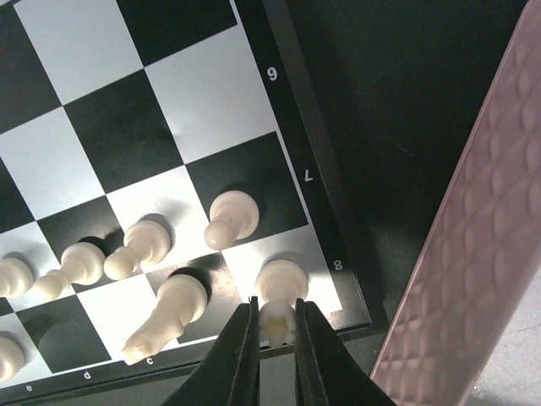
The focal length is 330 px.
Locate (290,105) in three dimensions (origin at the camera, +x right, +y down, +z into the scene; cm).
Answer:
(0.7, -2.9, 9.7)

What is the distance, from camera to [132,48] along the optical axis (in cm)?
9.9

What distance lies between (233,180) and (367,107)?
0.165ft

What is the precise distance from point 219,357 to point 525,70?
0.10m

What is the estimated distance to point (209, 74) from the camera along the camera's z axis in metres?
0.10

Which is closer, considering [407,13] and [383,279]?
[407,13]

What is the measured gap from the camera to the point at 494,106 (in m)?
0.10

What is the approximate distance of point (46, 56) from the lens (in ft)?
0.34

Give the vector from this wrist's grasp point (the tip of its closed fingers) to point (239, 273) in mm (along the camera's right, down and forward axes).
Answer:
(-12, -9, 19)

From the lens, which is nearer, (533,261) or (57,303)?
(533,261)

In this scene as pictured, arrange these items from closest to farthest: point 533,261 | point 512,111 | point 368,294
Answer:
point 533,261
point 512,111
point 368,294

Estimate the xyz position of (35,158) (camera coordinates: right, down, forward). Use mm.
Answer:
(-80, -16, 113)

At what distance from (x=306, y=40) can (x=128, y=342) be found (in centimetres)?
10.7

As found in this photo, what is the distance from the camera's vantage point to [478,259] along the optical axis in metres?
0.09

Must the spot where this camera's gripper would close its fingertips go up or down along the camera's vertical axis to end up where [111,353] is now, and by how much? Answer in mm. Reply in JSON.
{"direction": "down", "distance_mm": 28}

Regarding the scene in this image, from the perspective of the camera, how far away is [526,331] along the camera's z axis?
0.12 meters

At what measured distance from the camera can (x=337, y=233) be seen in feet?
0.35

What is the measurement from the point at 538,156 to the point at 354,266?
0.187ft

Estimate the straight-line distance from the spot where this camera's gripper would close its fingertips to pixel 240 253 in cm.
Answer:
2.7

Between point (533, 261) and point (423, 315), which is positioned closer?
point (533, 261)

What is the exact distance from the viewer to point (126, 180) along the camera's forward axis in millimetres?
111

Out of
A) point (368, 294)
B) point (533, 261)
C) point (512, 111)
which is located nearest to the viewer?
point (533, 261)

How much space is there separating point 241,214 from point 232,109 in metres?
0.03

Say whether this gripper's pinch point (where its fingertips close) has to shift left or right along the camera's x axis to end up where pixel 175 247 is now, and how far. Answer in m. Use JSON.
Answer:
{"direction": "left", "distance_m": 0.035}

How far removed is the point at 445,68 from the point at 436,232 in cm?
5.3

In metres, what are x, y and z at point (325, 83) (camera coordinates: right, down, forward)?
(0.019, -0.040, 0.108)

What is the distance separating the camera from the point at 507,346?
0.403 feet
